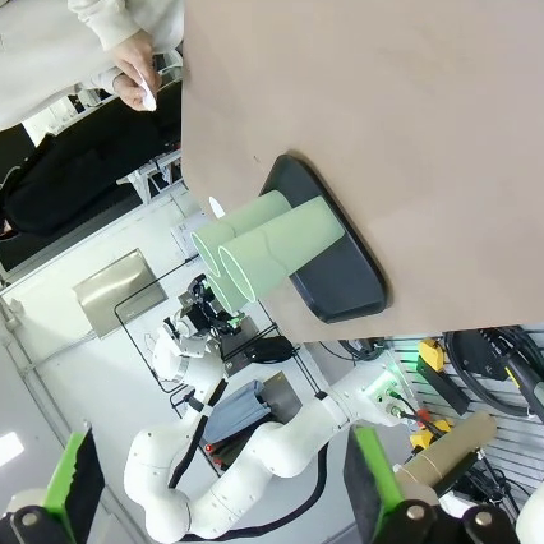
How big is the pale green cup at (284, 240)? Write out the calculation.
Physical span ≈ 16.4 cm
Edge pixels: (231, 279), (329, 209)
Span in the image = sqrt((329 - 231)^2 + (279 - 209)^2) = 120 px
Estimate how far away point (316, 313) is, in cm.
89.2
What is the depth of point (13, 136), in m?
4.068
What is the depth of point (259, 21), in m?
0.469
